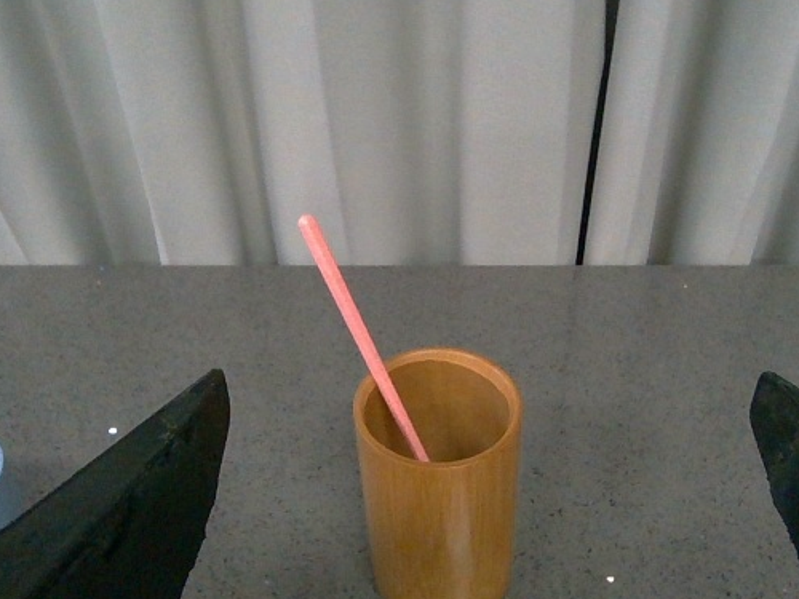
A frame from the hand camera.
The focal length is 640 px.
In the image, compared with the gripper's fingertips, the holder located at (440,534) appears lower.
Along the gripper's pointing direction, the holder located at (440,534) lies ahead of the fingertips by 0.114 m.
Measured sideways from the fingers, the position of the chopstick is 0.040 m left.
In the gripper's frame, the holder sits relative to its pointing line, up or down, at 0.196 m down.
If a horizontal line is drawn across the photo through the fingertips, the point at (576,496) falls below it.
